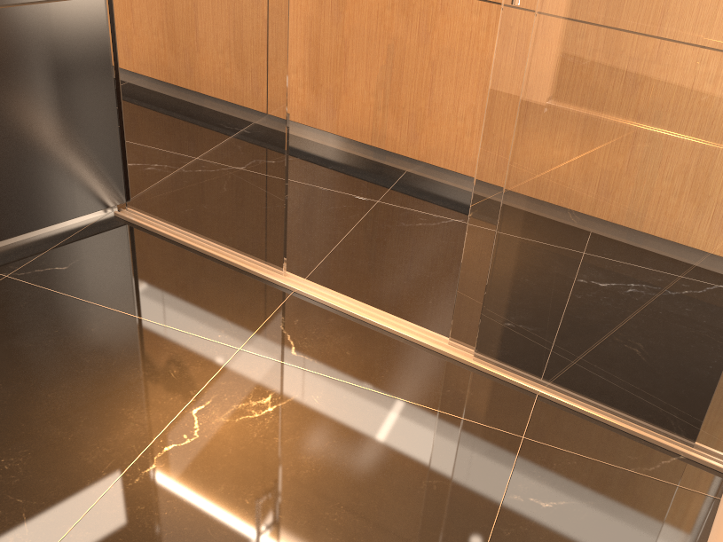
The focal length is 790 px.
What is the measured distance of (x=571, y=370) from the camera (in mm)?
2522

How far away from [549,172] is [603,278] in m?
0.36

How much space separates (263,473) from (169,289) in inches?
40.6

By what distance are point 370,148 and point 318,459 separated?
226cm

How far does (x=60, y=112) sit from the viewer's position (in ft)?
10.1

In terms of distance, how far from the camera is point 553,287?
244cm

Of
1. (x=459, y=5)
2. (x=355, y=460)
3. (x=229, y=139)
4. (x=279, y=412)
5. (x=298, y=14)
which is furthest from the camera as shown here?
(x=298, y=14)

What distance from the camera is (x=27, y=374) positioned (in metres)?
2.53

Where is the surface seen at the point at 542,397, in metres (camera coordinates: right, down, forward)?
(0.60, 0.42, 2.61)

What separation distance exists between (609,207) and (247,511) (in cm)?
131

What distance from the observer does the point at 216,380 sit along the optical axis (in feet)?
8.43

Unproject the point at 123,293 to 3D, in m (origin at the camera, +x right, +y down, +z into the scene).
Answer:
(-0.89, 0.08, 2.97)

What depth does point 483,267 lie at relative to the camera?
2.58 metres

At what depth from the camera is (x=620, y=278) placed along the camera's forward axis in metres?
2.30

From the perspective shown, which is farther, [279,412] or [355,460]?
[279,412]

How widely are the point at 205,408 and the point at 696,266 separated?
151 cm

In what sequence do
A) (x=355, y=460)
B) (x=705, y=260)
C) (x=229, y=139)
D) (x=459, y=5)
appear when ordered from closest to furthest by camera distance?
(x=705, y=260) < (x=355, y=460) < (x=229, y=139) < (x=459, y=5)

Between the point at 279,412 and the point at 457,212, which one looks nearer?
the point at 279,412

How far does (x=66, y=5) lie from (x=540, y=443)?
2.29 m

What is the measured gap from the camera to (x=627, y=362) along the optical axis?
2.40 m

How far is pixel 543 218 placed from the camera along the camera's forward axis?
7.74 ft

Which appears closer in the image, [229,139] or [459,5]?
[229,139]

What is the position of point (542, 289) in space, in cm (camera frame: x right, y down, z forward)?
(57, 6, 246)
